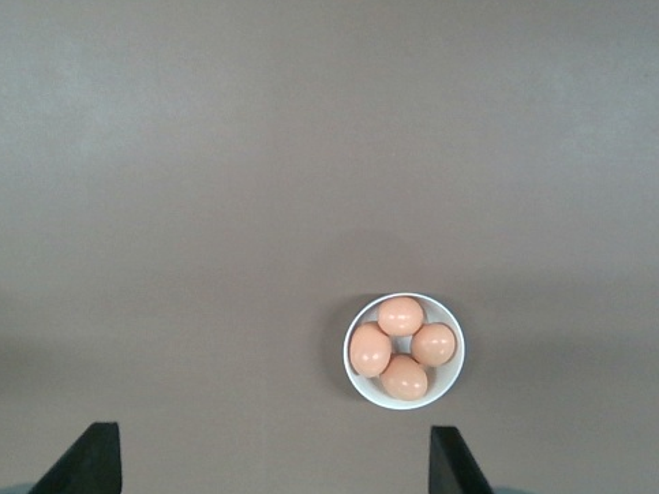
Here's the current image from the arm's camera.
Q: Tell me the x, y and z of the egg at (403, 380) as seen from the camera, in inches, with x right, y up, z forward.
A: (3.4, -5.1, 20.0)
